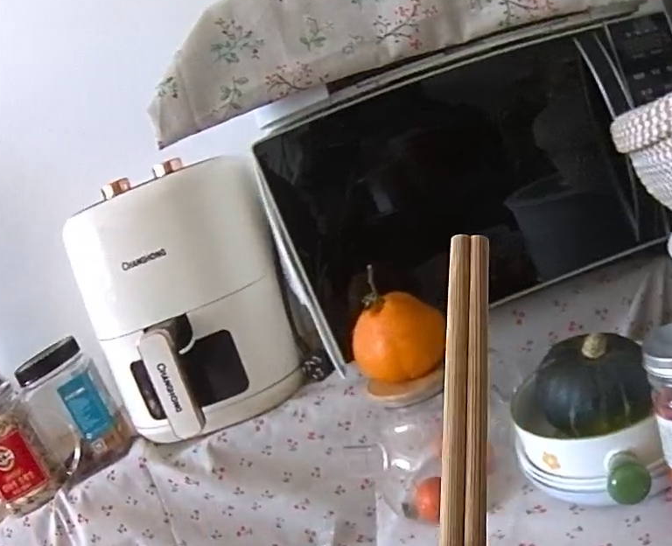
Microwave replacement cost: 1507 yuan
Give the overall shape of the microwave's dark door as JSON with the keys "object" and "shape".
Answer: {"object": "microwave door", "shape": "rectangular"}
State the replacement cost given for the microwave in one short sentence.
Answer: The microwave's replacement cost is 1507 yuan.
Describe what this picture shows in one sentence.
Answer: A tilted view of a table with a floral cloth shows a white air fryer, a black microwave, jars, an orange fruit on a small stand, a clear glass vessel and a dark green squash in a white bowl, with a pair of wooden chopsticks in front.
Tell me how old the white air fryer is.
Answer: The photo doesn't show how old the air fryer is, so I can't tell.
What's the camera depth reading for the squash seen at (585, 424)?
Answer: I'd say 46 cm.
